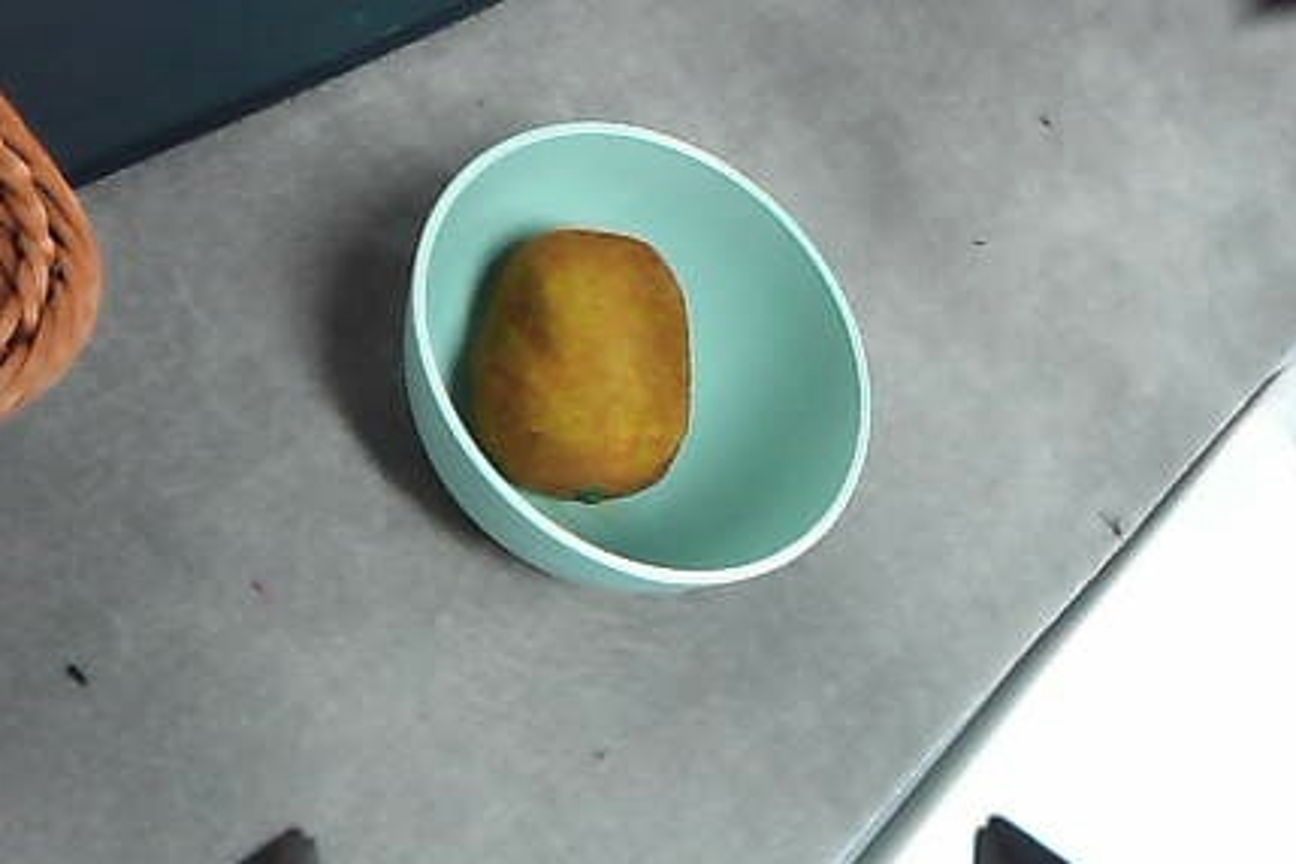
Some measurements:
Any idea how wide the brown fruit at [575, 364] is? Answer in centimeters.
About 5.5 cm
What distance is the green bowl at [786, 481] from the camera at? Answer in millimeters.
About 355 mm
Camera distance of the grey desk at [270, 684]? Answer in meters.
About 0.311 m
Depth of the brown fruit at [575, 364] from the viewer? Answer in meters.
About 0.324 m
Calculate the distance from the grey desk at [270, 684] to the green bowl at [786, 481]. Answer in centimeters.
About 13.8 cm
